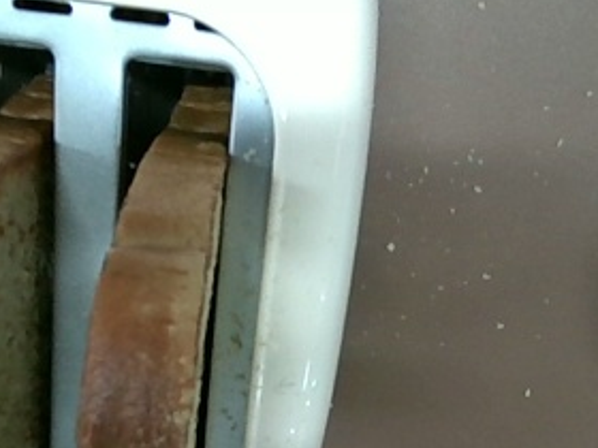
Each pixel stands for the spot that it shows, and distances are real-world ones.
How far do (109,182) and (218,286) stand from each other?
37 millimetres

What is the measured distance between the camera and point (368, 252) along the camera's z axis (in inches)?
14.36

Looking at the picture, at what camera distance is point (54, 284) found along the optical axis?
0.677ft

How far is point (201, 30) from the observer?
0.622 feet

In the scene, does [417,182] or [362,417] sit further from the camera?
[362,417]

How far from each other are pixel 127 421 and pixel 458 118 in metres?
0.25

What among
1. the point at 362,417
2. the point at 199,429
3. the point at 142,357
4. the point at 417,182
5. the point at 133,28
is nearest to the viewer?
the point at 142,357

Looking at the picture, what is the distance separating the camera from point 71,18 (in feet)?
0.62

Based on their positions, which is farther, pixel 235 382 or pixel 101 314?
pixel 235 382

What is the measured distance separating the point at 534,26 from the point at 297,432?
20.8 cm

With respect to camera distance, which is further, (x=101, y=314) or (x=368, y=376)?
(x=368, y=376)

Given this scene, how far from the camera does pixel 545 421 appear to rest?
381 millimetres

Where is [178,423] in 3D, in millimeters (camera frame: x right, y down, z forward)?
(-20, 33, 134)

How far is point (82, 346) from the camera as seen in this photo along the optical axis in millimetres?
209

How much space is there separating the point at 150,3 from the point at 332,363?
0.10m

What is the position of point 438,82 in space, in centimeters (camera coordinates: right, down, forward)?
(5.8, -5.8, 34.7)

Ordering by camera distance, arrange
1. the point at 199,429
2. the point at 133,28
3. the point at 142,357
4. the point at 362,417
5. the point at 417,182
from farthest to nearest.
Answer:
the point at 362,417 → the point at 417,182 → the point at 199,429 → the point at 133,28 → the point at 142,357

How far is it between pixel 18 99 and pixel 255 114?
7.2 centimetres

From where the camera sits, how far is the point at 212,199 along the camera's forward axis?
0.17 m

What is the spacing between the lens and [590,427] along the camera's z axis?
381 mm

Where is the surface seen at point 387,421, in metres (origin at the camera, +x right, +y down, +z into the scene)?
(0.042, 0.094, 0.384)

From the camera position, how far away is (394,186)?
0.36 meters
